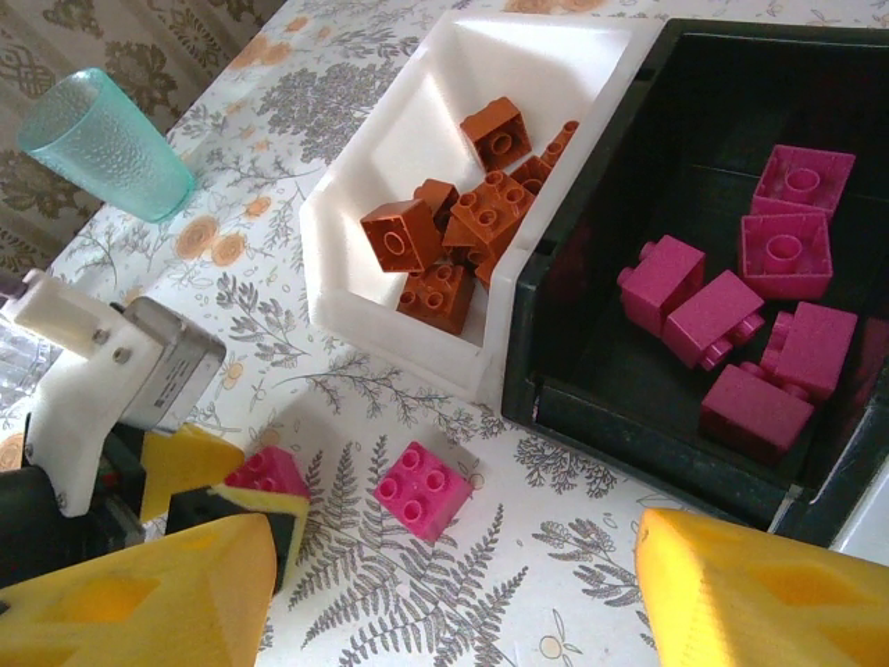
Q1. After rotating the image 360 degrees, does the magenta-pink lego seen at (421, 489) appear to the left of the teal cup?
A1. No

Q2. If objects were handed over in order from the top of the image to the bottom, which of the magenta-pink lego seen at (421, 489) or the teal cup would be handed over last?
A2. The magenta-pink lego

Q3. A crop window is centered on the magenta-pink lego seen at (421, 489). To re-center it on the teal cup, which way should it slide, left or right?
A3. Left

